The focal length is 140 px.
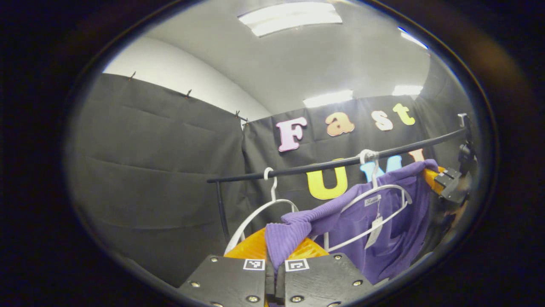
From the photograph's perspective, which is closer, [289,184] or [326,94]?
[289,184]

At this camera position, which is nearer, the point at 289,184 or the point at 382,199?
the point at 382,199

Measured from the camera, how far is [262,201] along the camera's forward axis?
1042 mm

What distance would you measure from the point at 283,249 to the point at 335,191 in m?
0.908

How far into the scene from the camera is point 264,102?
2622 mm

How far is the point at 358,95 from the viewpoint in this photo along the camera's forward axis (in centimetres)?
225.0

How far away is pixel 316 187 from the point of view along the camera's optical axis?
36.17 inches

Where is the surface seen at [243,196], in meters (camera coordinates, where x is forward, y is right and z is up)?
(1.076, -0.241, -0.391)

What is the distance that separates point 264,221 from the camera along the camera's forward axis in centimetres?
97.1

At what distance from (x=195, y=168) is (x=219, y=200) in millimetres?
533

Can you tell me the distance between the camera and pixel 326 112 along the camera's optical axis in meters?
1.092

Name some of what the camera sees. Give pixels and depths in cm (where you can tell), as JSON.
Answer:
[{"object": "black clothes rail", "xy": [332, 164], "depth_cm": 27.9}, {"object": "purple sweater", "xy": [386, 227]}, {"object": "white hanger", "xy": [375, 188]}]

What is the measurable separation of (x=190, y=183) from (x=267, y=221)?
2.163ft

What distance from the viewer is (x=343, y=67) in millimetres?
1555

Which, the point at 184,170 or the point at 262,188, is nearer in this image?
the point at 184,170

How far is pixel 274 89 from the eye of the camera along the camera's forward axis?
225.0 cm

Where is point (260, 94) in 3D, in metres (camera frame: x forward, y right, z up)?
(2.337, -0.215, 1.312)

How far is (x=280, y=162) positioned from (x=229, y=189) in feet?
1.566
